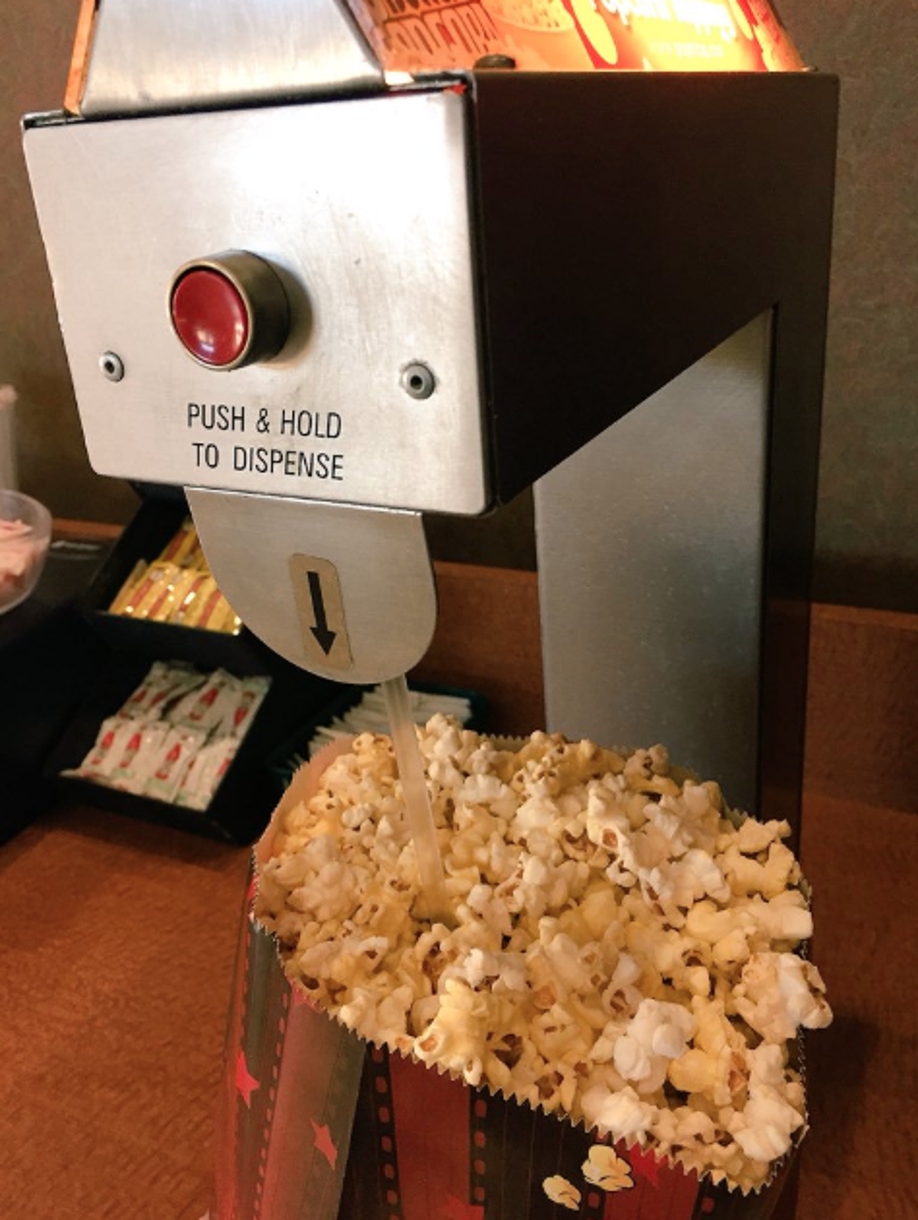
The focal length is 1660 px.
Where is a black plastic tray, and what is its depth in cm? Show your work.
Position in the image: (239, 779)
Edge pixels: (49, 760), (328, 698)
Size in the image = sqrt((328 - 49)**2 + (760 - 698)**2) = 286 px
Real size ~ 15.5 cm
Depth = focal length * real size / size in the image = 1660 * 15.5 / 286 = 90.0 cm
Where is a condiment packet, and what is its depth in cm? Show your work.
Position in the image: (161, 690)
Edge pixels: (121, 715), (192, 667)
Size in the image = sqrt((192 - 121)**2 + (715 - 667)**2) = 86 px
Real size ~ 4.9 cm
Depth = focal length * real size / size in the image = 1660 * 4.9 / 86 = 94.6 cm
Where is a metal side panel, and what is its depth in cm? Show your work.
Position in the image: (663, 570)
Edge pixels: (643, 744), (690, 368)
Size in the image = sqrt((690 - 643)**2 + (744 - 368)**2) = 379 px
Real size ~ 14.8 cm
Depth = focal length * real size / size in the image = 1660 * 14.8 / 379 = 64.8 cm
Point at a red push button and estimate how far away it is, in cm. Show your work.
Position in the image: (229, 310)
Edge pixels: (173, 281), (285, 337)
Size in the image = sqrt((285 - 173)**2 + (337 - 281)**2) = 125 px
Real size ~ 3.3 cm
Depth = focal length * real size / size in the image = 1660 * 3.3 / 125 = 43.8 cm
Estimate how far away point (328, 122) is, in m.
0.424
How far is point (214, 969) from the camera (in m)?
0.788
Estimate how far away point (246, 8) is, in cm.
42.6
